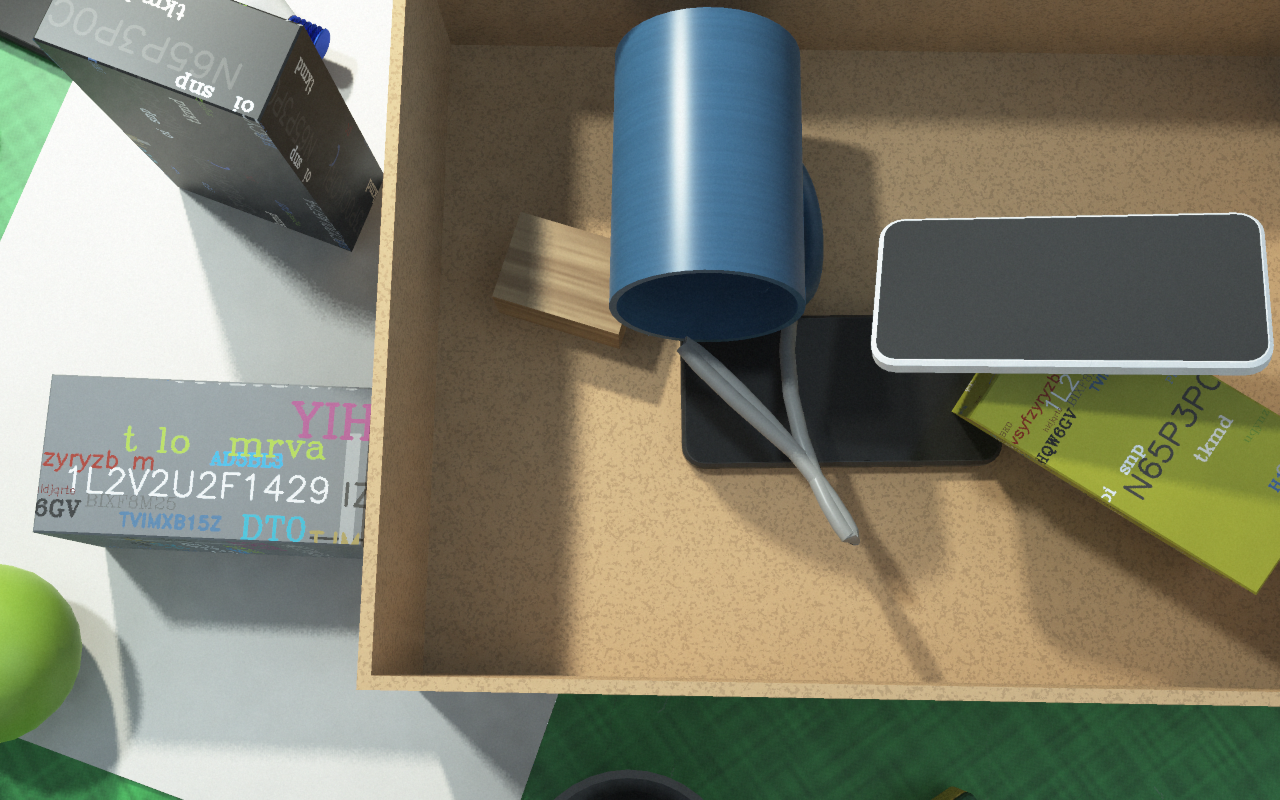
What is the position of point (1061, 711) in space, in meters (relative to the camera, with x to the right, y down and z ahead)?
(0.183, 0.135, 0.613)

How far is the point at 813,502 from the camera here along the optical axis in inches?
24.61

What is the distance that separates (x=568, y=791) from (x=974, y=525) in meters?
0.221

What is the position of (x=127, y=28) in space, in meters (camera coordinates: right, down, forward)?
(-0.181, -0.131, 0.500)

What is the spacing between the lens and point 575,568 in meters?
0.620

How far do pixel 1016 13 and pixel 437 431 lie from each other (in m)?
0.316

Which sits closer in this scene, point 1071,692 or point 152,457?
point 1071,692

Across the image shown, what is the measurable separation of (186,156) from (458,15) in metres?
0.137

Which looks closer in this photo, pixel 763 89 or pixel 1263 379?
pixel 763 89

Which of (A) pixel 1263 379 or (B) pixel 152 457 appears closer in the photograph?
(B) pixel 152 457

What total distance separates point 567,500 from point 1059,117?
28.9cm

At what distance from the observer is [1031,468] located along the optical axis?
0.627m

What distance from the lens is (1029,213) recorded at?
64.9 cm

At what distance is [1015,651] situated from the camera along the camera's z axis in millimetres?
613

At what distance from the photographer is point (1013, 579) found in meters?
0.618

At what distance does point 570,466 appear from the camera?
62.8cm

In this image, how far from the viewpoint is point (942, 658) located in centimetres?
61.2
